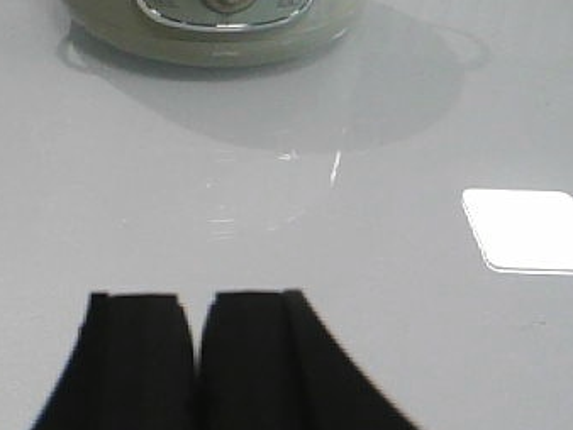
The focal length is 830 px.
Range to the point at column 4, row 185? Give it in millimeters. Digits only.
478
Length of the straight line joining the point at column 177, row 41 and the point at column 77, row 16? Give it in millimeters. Digits only.
90
What is the direct line distance between the point at column 180, row 212 and the point at column 4, row 185? Give it in millimeters. Digits only.
107
distance from camera to the point at column 261, row 183? Give it in millimeters. Digits only.
498
